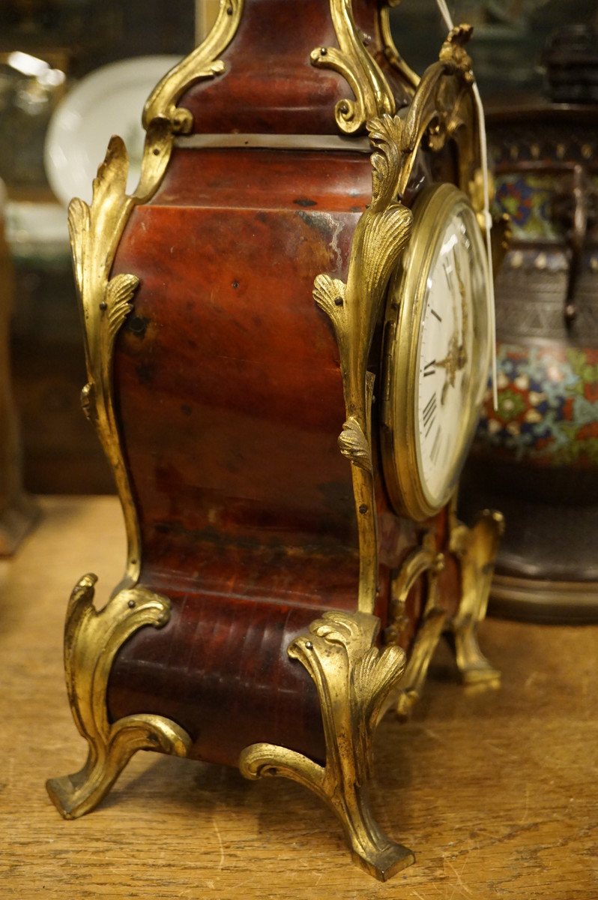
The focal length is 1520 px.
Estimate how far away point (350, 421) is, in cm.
50.6
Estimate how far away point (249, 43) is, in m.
0.545
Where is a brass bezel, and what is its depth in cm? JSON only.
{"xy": [405, 359], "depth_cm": 51.8}
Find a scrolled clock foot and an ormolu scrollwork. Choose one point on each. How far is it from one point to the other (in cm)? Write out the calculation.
Scrolled clock foot: pixel (345, 733), depth ≈ 51.3 cm
Ormolu scrollwork: pixel (360, 331), depth ≈ 50.0 cm
Gap in the image plane ≈ 13.5 cm
Depth gap = 51.3 − 50.0 = 1.3 cm
Total distance = √(gap in the image plane² + depth gap²) = √(13.5² + 1.3²) = 13.6 cm
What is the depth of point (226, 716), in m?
0.533
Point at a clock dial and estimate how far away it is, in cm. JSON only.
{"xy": [436, 352], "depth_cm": 55.1}
